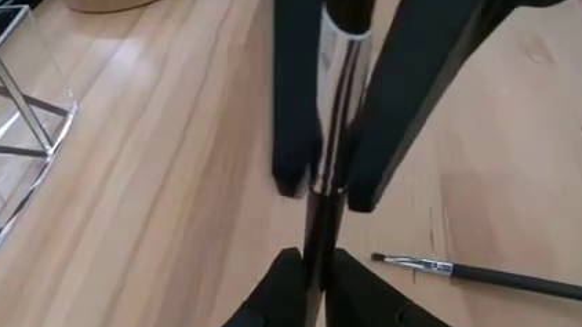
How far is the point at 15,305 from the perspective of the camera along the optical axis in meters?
0.211

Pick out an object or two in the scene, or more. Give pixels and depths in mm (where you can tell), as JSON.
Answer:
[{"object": "thin dark makeup brush", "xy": [330, 149]}, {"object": "ferrule", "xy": [344, 60], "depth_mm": 68}]

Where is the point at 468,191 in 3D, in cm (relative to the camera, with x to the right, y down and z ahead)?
(9.5, 1.5, 24.3)

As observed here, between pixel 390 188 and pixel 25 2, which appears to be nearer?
pixel 390 188

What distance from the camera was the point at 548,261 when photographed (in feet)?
0.680

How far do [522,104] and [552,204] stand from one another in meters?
0.086

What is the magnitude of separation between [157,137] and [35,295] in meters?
0.125

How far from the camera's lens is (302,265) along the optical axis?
0.093 metres

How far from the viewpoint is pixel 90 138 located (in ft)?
0.993

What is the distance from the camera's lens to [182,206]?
0.250 metres

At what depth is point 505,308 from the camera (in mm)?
192

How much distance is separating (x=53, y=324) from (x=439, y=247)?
0.618 ft

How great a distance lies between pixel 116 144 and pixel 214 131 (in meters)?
0.066

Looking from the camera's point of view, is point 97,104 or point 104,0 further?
point 104,0

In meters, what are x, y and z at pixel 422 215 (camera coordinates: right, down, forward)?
(0.068, 0.027, 0.233)

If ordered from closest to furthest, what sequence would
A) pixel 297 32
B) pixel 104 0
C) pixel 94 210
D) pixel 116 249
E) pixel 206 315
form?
pixel 297 32 < pixel 206 315 < pixel 116 249 < pixel 94 210 < pixel 104 0

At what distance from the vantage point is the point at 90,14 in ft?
1.477

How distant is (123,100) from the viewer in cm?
33.5
